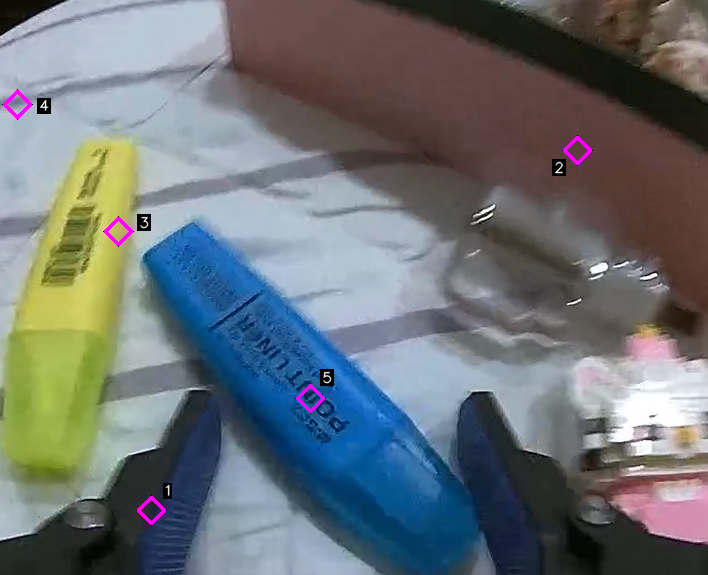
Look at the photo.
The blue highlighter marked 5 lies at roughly 4.4 in from the camera.
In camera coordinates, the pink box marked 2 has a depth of 5.5 in.
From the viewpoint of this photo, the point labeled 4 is 7.2 in away.
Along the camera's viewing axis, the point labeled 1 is 3.0 in out.
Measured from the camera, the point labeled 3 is 5.5 in away.
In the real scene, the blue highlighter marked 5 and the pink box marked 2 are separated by 3.7 in, point to point.
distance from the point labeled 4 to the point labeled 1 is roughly 7.1 in
